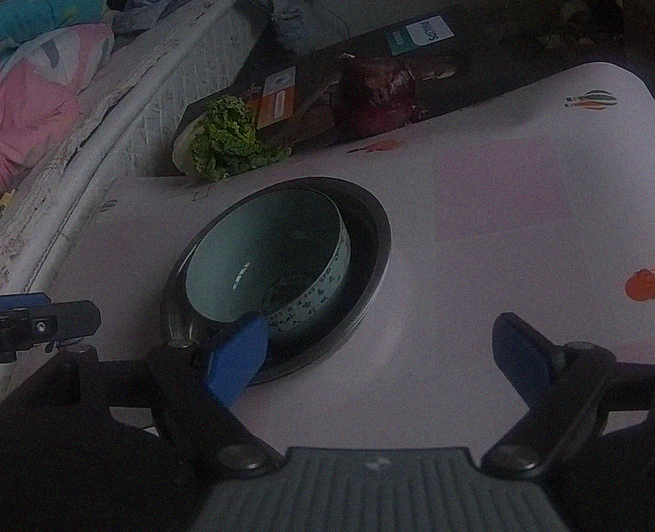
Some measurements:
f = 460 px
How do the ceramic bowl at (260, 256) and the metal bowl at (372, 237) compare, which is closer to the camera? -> The metal bowl
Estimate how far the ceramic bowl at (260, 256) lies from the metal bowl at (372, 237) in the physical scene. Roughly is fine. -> 4 inches
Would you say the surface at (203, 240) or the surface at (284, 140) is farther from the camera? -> The surface at (284, 140)
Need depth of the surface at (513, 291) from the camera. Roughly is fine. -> 11 inches
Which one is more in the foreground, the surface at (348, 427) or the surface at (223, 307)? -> The surface at (348, 427)
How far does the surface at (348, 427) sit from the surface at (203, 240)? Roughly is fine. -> 6 inches
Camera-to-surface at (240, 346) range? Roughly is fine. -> 5 inches
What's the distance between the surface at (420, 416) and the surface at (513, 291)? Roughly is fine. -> 4 inches
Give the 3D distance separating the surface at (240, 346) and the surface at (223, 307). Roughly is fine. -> 8 inches
